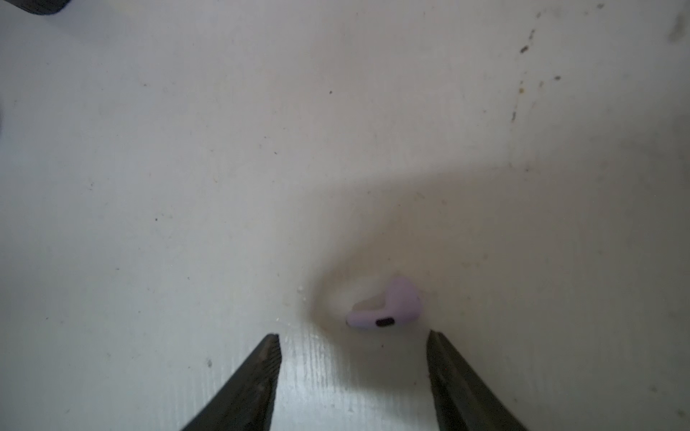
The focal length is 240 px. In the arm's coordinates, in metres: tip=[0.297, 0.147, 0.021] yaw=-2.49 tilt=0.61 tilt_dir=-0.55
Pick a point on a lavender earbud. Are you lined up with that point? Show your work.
Lavender earbud: pixel (401, 310)
Where the gripper would land if it went straight down: (359, 333)
Offset right in the picture ≈ 0.020 m
Offset up in the picture ≈ 0.014 m
Picture right, in the arm's axes = (cos(yaw), sin(yaw)) = (cos(-2.49), sin(-2.49)) = (-0.795, -0.606)
Picture up, in the arm's axes = (-sin(yaw), cos(yaw)) = (0.606, -0.795)
Move = offset right * picture right + offset up * picture up = 0.020 * (-0.795, -0.606) + 0.014 * (0.606, -0.795) = (-0.007, -0.023) m
Target = tip + move = (0.297, 0.147) + (-0.007, -0.023) = (0.290, 0.124) m
Length of the move = sqrt((-0.007)^2 + (-0.023)^2) = 0.024 m
Lined up (within 0.02 m)? 0.024 >= 0.02, so no
